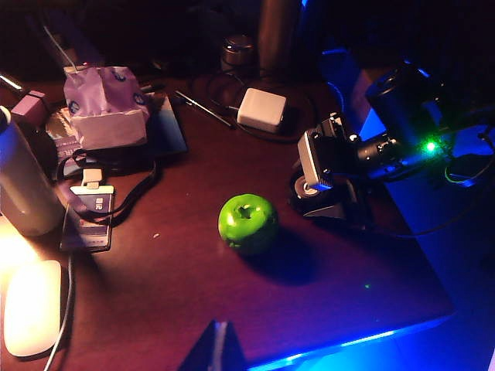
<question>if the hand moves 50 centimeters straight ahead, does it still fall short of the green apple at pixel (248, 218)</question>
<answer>No.</answer>
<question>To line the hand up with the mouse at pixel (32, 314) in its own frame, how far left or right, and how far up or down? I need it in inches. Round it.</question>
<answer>Left: 10 inches, down: 10 inches.</answer>
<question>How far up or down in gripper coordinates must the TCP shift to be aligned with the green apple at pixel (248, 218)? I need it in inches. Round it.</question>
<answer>Down: 7 inches.</answer>
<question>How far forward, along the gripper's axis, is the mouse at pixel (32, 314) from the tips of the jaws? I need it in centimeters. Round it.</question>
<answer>22 centimeters.</answer>
